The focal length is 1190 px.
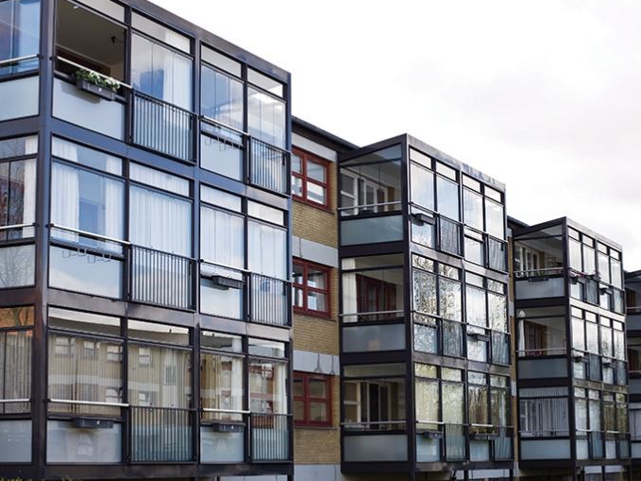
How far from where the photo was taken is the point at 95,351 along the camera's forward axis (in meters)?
19.4

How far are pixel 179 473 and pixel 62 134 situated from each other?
6311 millimetres

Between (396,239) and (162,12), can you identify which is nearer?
(162,12)

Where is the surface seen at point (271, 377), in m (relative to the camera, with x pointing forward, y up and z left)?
(24.22, -2.79, 1.00)

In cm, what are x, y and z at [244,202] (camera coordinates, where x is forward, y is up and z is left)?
(2376, 76, 153)

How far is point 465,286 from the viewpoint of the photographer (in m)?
32.8

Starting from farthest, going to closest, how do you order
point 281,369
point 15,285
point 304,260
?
point 304,260, point 281,369, point 15,285

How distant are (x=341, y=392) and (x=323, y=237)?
396 cm

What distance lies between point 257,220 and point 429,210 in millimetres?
8254

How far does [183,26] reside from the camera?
22.4 metres

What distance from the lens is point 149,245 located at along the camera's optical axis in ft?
68.3

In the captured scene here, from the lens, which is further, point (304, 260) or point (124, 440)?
point (304, 260)

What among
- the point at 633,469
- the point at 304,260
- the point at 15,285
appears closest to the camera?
the point at 15,285

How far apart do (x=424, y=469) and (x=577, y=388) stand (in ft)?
39.0

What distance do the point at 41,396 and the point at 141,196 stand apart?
14.0 feet

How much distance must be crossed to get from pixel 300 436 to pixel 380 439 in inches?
99.4

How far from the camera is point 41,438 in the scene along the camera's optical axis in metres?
18.0

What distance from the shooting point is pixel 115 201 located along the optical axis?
66.1 ft

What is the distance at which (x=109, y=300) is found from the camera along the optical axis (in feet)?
64.6

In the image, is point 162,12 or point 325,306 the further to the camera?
point 325,306

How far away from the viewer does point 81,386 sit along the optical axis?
62.3 ft

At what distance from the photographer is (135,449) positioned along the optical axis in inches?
780

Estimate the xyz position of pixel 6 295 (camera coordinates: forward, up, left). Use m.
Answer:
(18.63, -0.86, 4.92)
